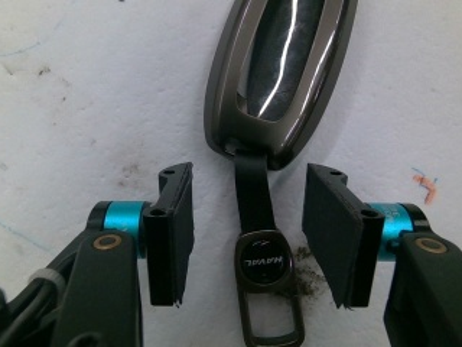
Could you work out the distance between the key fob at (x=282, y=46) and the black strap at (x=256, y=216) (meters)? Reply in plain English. About 0.06 metres, straight-line.
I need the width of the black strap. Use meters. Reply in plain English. Around 0.01 metres across.
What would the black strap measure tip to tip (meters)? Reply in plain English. around 0.03 metres
